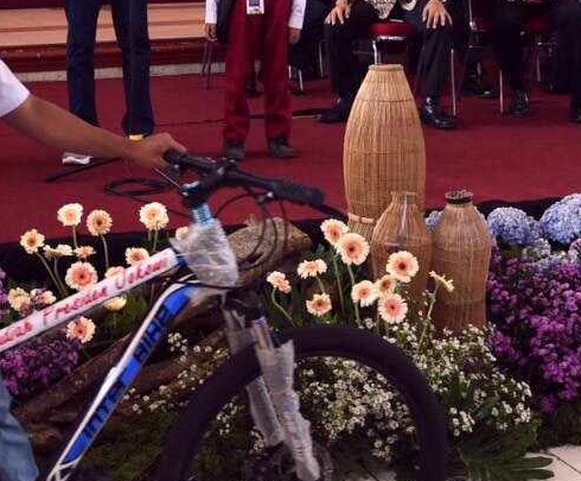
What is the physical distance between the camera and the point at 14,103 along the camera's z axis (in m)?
2.28

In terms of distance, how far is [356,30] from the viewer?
21.1 ft

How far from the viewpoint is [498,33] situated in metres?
6.82

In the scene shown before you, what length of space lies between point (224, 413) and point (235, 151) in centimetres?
299

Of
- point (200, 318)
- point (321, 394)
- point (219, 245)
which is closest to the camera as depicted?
point (219, 245)

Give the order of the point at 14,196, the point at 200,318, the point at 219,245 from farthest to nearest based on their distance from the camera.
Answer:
the point at 14,196 → the point at 200,318 → the point at 219,245

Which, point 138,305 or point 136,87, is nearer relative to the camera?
point 138,305

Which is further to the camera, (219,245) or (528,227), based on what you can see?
(528,227)

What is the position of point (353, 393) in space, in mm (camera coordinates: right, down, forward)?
(143, 345, 2948)

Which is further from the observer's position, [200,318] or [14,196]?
[14,196]

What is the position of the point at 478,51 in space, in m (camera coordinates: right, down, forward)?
(1.11, -1.11, 7.60)

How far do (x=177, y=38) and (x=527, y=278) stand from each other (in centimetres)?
474

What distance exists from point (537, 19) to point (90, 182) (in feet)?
10.3

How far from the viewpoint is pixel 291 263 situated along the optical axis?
365 centimetres

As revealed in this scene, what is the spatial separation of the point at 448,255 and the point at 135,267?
138cm

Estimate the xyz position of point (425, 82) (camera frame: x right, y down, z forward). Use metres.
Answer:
(0.66, -0.77, 6.30)

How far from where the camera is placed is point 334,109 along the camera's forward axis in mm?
6320

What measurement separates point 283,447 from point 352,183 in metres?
1.38

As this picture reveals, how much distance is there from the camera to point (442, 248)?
339 cm

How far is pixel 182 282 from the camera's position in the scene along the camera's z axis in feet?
7.24

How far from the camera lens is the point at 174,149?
218 cm

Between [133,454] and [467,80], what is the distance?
4.91m

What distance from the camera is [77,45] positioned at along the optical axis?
16.6 feet
